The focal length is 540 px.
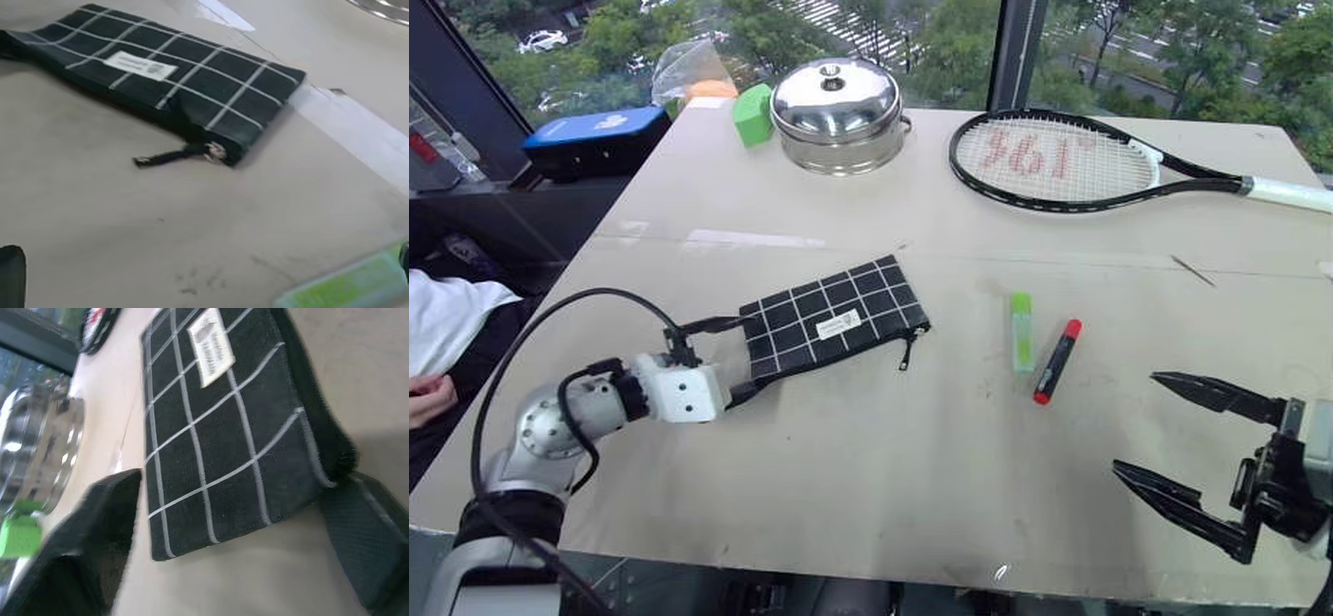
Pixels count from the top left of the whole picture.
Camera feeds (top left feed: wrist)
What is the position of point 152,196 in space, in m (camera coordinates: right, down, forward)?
(-0.030, 0.024, 0.302)

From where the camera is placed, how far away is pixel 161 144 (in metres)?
0.34

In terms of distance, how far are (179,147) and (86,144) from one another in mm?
58

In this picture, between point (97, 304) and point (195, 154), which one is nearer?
point (97, 304)

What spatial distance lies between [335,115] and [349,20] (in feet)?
0.60

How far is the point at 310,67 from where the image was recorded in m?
0.45

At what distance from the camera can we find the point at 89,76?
37.1cm

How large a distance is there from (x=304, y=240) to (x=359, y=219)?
3.9cm

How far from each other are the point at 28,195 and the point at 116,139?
0.07 meters

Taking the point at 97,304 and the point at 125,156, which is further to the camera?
the point at 125,156

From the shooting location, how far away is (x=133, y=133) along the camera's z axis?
1.125 ft

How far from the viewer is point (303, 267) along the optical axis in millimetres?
277

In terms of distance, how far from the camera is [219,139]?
33.6cm

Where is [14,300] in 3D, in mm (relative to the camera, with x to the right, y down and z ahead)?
(-33, 25, 89)

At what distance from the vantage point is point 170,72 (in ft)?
1.27

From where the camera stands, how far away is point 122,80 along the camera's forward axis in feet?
1.22

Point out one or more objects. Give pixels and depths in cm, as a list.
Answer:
- highlighter (348, 293): 25.8 cm

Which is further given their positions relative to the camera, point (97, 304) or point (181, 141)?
point (181, 141)
